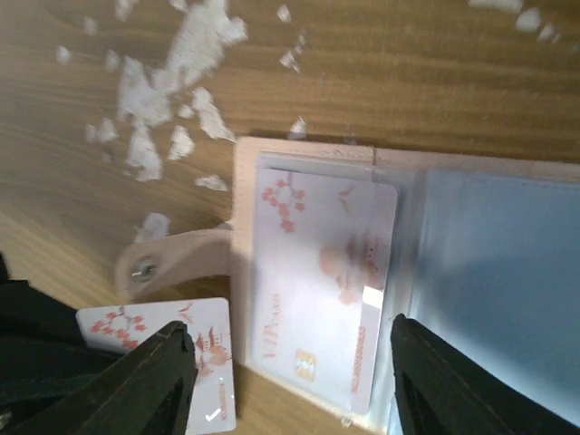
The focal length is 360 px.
<question>What depth would a depth sensor at the camera report for the surface at (214, 153), in centimeters? Reply in plain English.</question>
<answer>The surface at (214, 153) sits about 15.8 centimetres away.</answer>
<question>What depth would a depth sensor at the camera report for the surface at (525, 215), in centimeters? Reply in plain English.</question>
<answer>The surface at (525, 215) sits about 9.8 centimetres away.</answer>
<question>What depth would a depth sensor at the camera report for the surface at (424, 252), in centimeters? Reply in plain English.</question>
<answer>The surface at (424, 252) sits about 11.5 centimetres away.</answer>
<question>What depth would a depth sensor at the camera report for the surface at (194, 332), in centimeters? Reply in plain English.</question>
<answer>The surface at (194, 332) sits about 14.1 centimetres away.</answer>
<question>What depth would a depth sensor at the camera report for the surface at (71, 356), in centimeters? Reply in plain English.</question>
<answer>The surface at (71, 356) sits about 12.7 centimetres away.</answer>
<question>What depth would a depth sensor at the camera report for the surface at (401, 184), in centimeters? Reply in plain English.</question>
<answer>The surface at (401, 184) sits about 11.5 centimetres away.</answer>
<question>Report the depth value at the surface at (287, 75). Report lengths in centimeters. Reply in plain English.</question>
<answer>The camera is 13.1 centimetres from the surface at (287, 75).</answer>
<question>how far is it the surface at (424, 252) to the surface at (401, 184)
Report lengths in centimeters. Reply in plain English.</question>
<answer>Approximately 2.3 centimetres.</answer>
